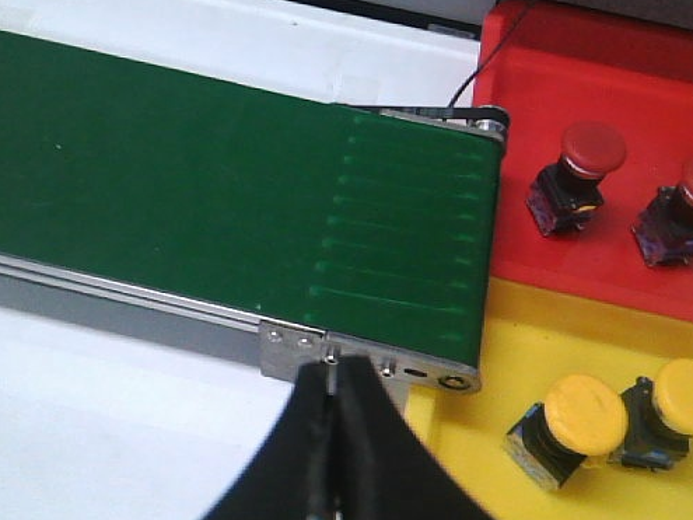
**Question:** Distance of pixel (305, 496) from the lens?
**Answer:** That's 3.0 inches.

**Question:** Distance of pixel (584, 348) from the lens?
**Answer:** That's 16.8 inches.

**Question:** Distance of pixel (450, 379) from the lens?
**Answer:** That's 13.7 inches.

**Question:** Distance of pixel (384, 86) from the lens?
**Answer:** That's 20.7 inches.

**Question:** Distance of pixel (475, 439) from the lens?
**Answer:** That's 15.5 inches.

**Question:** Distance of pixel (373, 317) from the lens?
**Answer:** That's 13.8 inches.

